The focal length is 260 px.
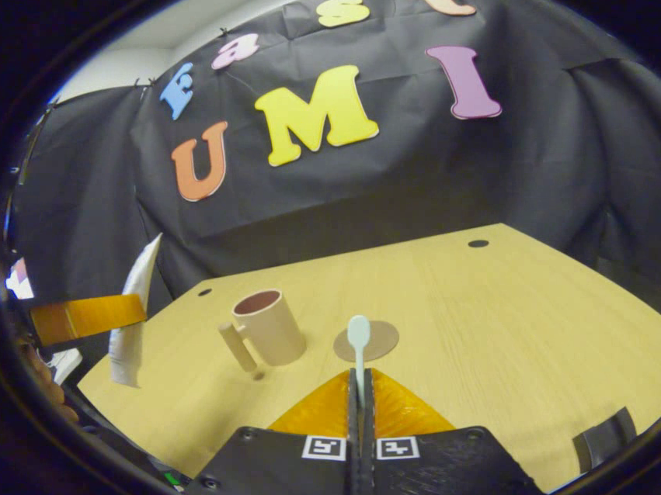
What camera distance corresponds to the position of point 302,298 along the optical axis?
1.722 feet

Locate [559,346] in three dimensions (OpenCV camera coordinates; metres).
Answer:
(0.244, 0.120, 0.161)

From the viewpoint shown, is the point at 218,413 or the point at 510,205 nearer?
the point at 218,413

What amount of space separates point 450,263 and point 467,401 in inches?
14.31

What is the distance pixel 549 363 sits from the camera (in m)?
0.15

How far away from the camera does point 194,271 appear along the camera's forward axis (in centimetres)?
97.9

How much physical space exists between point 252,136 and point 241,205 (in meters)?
0.27

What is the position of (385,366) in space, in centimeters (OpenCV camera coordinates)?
(5.9, 15.5, 25.0)

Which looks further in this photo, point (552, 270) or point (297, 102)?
point (297, 102)

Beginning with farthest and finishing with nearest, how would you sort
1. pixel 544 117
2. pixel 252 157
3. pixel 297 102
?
pixel 252 157 → pixel 297 102 → pixel 544 117

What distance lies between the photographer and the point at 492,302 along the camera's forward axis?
29.9cm

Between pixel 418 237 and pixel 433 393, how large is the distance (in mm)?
555

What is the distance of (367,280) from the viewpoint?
521 millimetres

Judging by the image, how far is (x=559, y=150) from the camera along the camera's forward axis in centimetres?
41.8

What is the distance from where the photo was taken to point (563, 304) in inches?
8.59

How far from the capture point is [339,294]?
49.2 cm

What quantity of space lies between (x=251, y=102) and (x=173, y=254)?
2.609 ft

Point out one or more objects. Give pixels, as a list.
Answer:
- toothbrush (358, 347)
